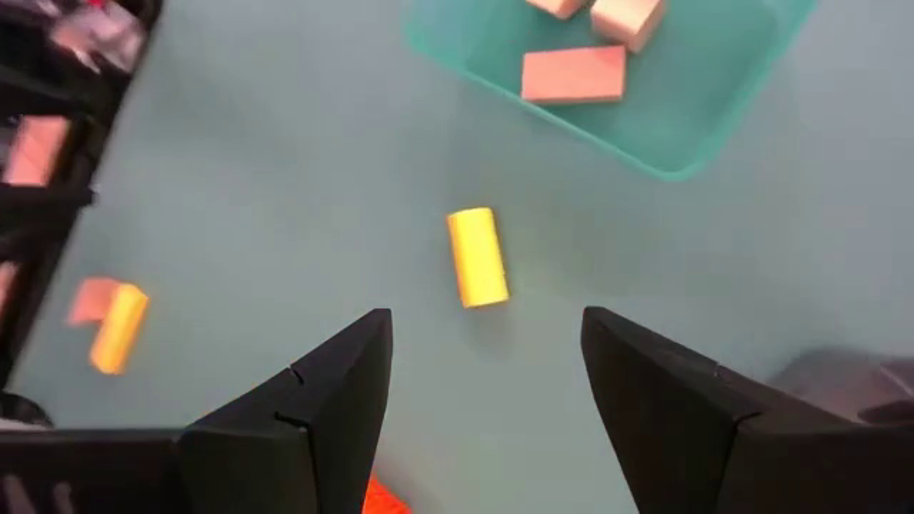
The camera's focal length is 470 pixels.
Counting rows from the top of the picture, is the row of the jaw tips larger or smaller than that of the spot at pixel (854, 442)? smaller
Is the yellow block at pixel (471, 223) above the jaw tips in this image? yep
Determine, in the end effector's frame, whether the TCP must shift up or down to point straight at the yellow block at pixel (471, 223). down
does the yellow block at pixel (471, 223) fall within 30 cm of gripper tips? yep
